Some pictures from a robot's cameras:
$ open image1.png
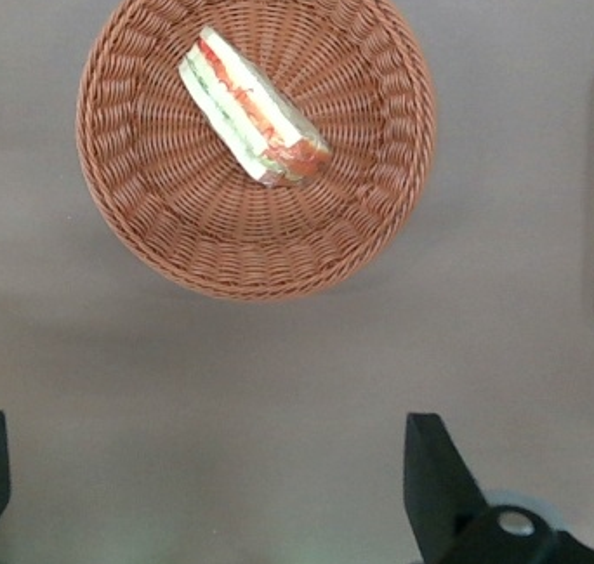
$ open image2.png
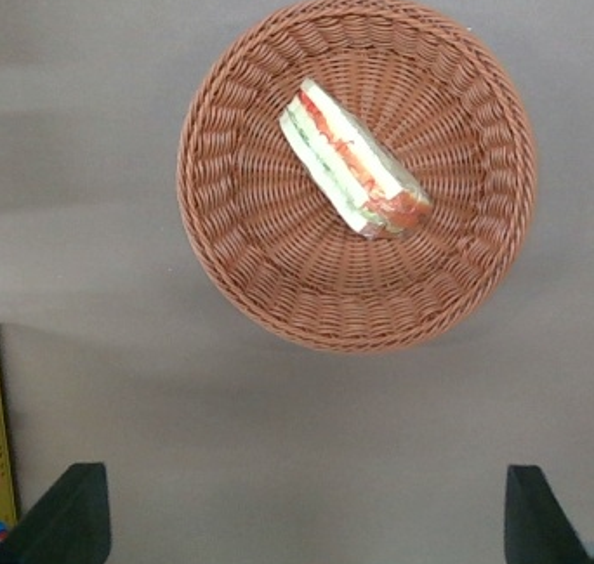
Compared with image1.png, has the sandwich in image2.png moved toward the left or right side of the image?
Right

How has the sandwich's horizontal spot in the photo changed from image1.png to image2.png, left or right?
Right

